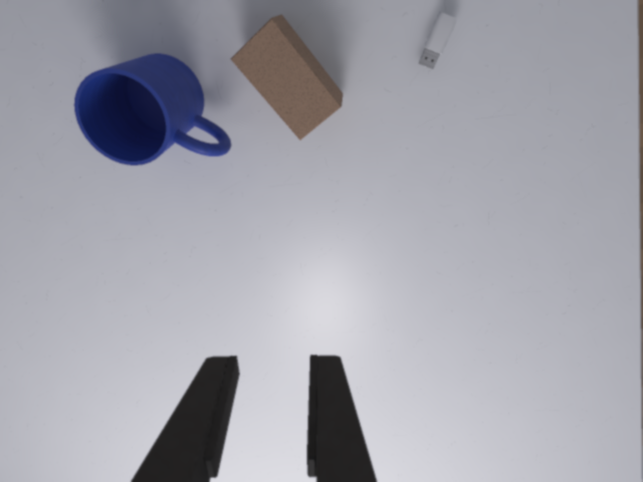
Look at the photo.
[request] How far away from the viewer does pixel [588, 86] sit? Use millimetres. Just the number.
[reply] 333
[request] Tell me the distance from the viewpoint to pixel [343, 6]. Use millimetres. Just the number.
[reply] 317
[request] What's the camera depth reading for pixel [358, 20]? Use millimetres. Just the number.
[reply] 321
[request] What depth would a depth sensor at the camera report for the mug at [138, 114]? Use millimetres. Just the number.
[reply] 365
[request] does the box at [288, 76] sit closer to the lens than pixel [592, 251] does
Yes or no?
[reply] yes
